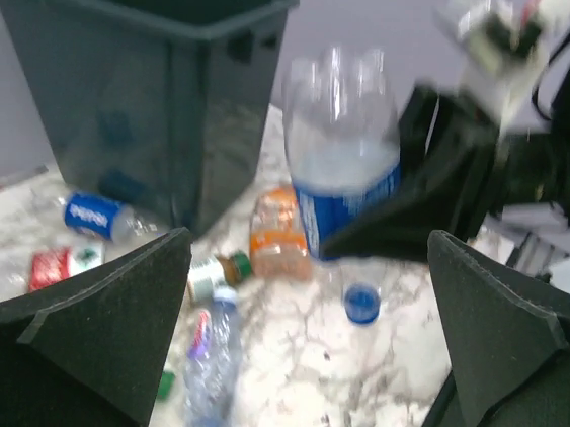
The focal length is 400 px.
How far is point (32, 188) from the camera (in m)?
0.644
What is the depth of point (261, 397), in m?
0.465
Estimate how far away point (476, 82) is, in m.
0.237
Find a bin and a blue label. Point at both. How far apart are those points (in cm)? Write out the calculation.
Bin: pixel (147, 52), depth: about 41.9 cm
Blue label: pixel (91, 214), depth: about 56.1 cm
Offset across the image: about 23.2 cm
Depth offset = 56.1 - 41.9 = 14.2 cm
Distance = sqrt(offset across the image^2 + depth offset^2) = sqrt(23.2^2 + 14.2^2) = 27.2 cm
